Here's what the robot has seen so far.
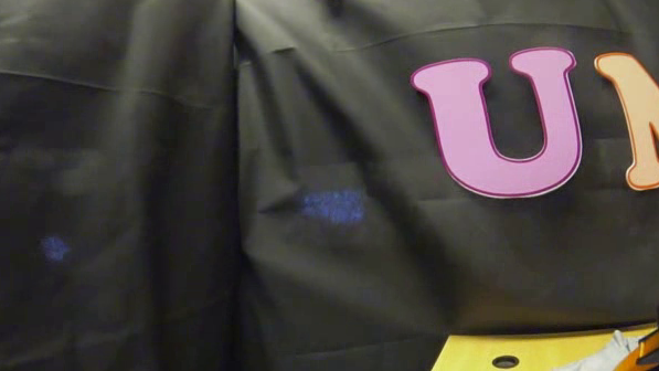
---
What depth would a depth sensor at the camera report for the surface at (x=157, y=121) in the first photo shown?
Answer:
48.5 cm
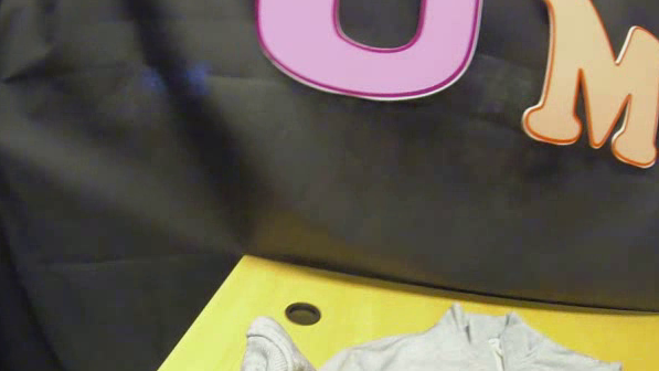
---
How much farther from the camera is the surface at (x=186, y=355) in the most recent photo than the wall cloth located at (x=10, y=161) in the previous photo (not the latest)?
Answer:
7.4 cm
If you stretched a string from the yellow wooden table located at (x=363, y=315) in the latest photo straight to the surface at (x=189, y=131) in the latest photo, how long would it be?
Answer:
38.9 cm
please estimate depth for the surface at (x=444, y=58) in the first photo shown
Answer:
64.9 cm
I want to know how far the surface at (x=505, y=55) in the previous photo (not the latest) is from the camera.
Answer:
60.2 cm
